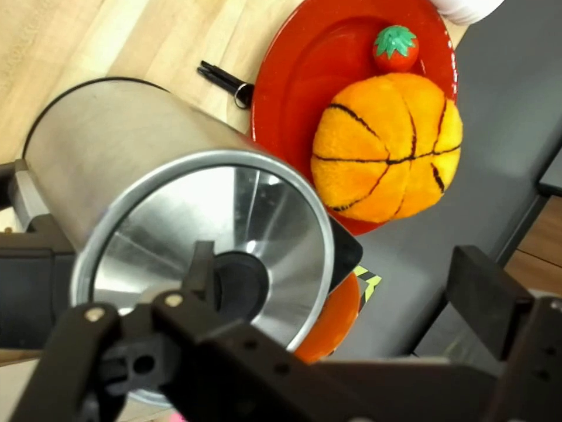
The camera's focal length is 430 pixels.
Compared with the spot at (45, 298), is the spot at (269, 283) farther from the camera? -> Yes
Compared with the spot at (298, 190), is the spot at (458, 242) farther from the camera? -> Yes
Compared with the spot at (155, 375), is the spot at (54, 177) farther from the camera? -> Yes
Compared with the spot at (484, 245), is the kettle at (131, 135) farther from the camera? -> No
